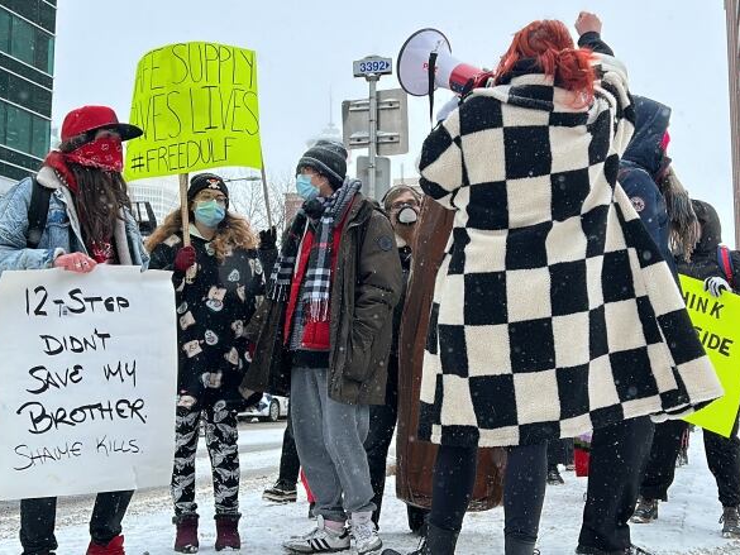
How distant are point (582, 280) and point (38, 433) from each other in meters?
2.06

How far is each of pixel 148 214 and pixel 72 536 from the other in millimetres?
4624

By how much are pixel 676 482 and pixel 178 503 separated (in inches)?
175

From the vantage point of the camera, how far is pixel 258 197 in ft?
128

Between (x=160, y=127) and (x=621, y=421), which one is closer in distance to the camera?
(x=621, y=421)

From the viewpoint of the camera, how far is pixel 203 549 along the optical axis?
452cm

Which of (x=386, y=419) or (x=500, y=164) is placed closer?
(x=500, y=164)

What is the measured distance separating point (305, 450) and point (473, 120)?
2.00 metres

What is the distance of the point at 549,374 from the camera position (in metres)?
3.14

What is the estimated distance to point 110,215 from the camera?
13.0 ft

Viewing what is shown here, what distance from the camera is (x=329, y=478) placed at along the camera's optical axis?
176 inches

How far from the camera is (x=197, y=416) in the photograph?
15.2 feet

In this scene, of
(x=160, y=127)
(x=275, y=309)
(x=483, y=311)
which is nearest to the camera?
(x=483, y=311)

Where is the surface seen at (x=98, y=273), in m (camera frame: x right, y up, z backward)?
(-1.07, 0.01, -3.66)

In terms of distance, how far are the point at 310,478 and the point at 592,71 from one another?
2.33 metres

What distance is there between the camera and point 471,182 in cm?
327

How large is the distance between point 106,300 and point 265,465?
7.64 metres

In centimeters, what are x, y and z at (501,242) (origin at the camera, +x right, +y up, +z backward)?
(46, 12, -322)

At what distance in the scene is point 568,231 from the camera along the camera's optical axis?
3252mm

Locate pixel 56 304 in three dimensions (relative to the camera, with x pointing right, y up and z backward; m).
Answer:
(-1.20, -0.10, -3.56)

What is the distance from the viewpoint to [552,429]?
3.12 meters

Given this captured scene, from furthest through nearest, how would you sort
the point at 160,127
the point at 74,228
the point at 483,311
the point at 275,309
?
1. the point at 160,127
2. the point at 275,309
3. the point at 74,228
4. the point at 483,311

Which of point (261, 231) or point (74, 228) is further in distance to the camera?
point (261, 231)
